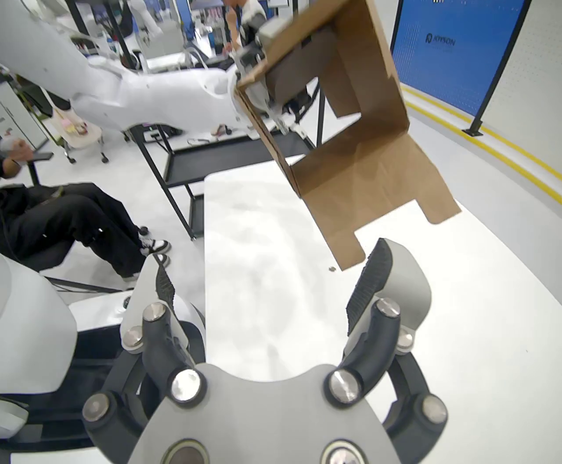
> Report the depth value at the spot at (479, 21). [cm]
That's 119.8 centimetres.
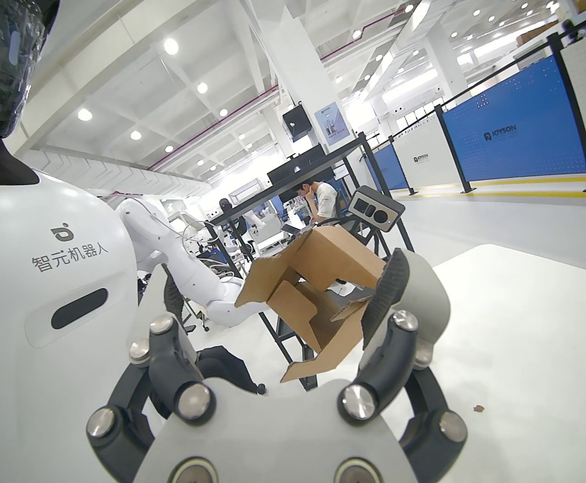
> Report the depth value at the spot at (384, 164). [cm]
That's 309.1 centimetres.
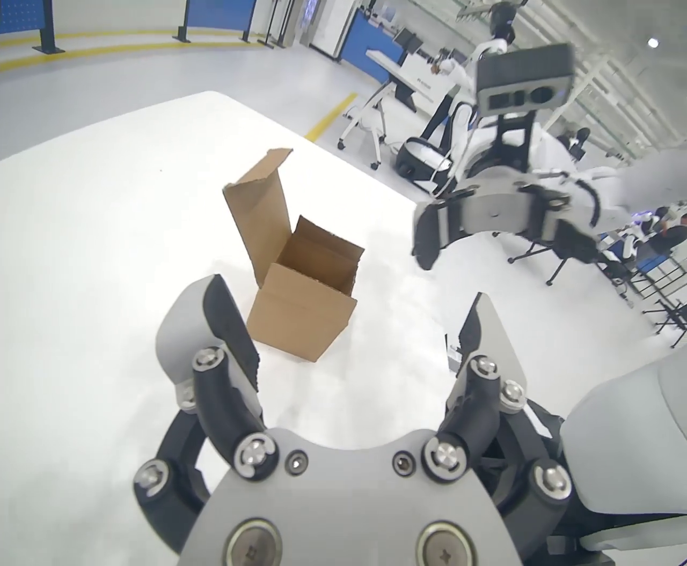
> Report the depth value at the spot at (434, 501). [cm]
That's 5.1 centimetres.
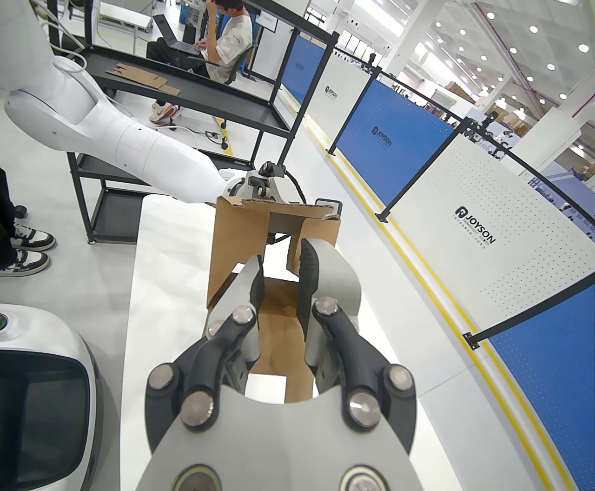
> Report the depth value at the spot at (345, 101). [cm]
That's 244.0 centimetres.
